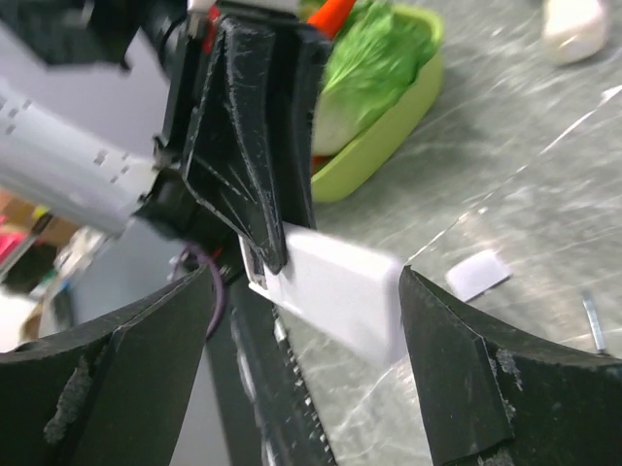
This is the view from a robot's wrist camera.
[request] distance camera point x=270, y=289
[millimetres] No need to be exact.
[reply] Roughly 234 millimetres
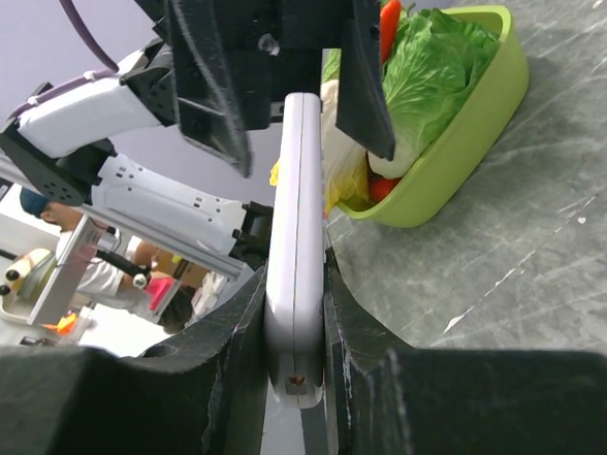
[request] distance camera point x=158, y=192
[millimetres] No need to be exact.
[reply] Roughly 540 millimetres
